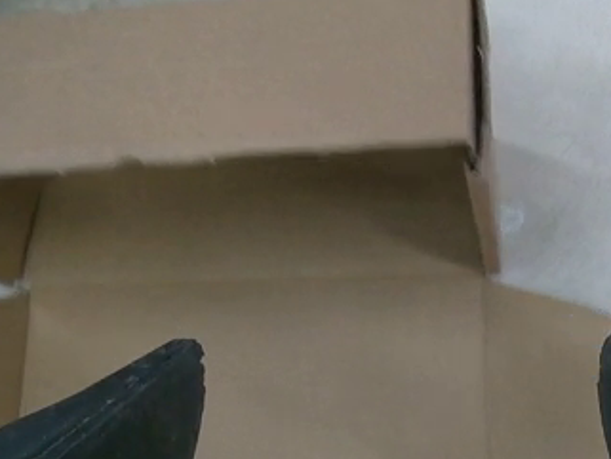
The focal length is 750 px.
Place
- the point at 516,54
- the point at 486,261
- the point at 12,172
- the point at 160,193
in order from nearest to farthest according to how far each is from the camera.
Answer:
the point at 12,172
the point at 486,261
the point at 516,54
the point at 160,193

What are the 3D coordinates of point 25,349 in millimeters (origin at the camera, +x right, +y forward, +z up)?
(-103, 292, -45)

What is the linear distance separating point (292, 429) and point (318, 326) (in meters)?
0.036

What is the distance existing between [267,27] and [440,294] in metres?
0.113

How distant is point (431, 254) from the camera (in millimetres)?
259

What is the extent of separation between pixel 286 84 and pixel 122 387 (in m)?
0.088

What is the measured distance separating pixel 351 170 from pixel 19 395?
147 millimetres

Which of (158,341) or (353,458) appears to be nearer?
(353,458)

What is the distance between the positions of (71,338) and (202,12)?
0.146m

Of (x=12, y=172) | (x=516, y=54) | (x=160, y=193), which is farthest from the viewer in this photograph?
(x=160, y=193)

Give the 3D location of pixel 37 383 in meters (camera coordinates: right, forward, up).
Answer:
(-0.098, 0.288, -0.057)

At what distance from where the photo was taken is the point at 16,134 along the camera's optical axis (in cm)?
19.5

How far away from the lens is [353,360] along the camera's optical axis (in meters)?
0.258

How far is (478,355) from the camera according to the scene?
247mm

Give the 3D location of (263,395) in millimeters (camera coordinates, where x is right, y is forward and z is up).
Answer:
(-14, 264, -58)

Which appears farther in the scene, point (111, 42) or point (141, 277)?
point (141, 277)

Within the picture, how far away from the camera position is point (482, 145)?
17.7cm

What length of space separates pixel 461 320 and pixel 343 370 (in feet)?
0.145

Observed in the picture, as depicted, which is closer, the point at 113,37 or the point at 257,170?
the point at 113,37

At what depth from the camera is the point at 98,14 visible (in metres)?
0.204

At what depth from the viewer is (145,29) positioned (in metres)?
0.198

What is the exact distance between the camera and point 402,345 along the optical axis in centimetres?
25.5

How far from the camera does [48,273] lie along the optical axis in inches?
11.70
